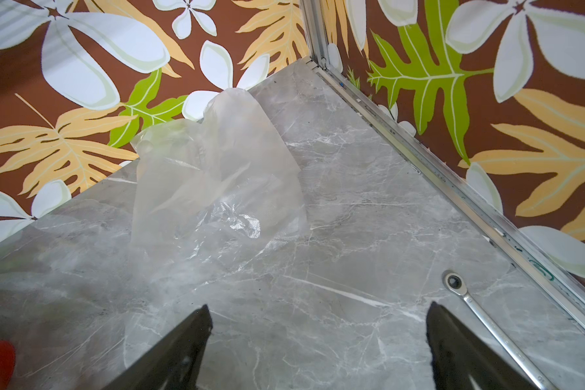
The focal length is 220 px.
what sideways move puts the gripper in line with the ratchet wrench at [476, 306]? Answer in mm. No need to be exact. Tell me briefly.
173mm right to line up with the ratchet wrench at [476, 306].

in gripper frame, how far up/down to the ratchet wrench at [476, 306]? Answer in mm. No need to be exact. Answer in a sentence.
The up/down move of the end effector in its own frame that lines it up with the ratchet wrench at [476, 306] is 115mm down.

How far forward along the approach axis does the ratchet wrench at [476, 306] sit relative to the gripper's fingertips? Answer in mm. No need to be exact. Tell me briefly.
99mm.

